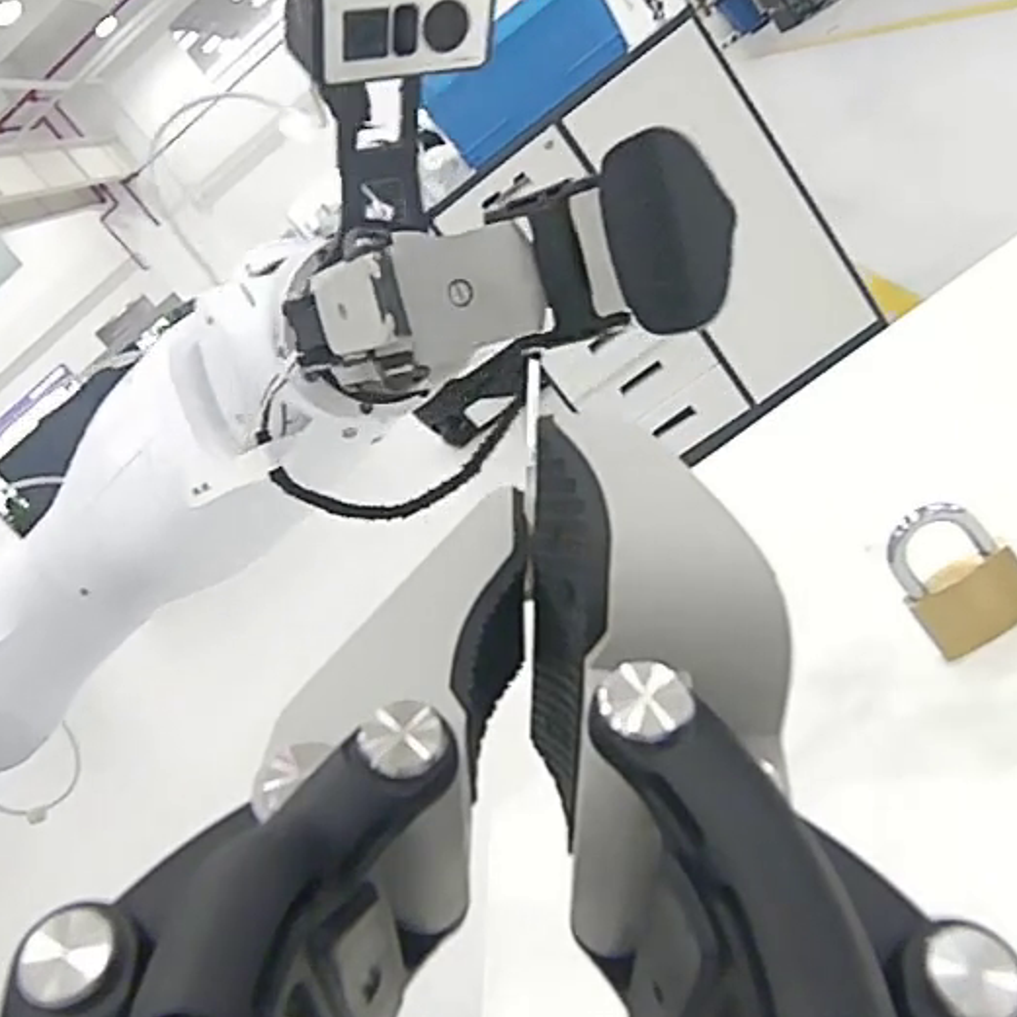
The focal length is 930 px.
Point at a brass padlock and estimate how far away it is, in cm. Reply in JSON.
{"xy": [965, 604], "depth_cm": 35.3}
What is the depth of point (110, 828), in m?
3.009
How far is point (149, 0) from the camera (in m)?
5.848
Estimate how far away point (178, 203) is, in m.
5.762
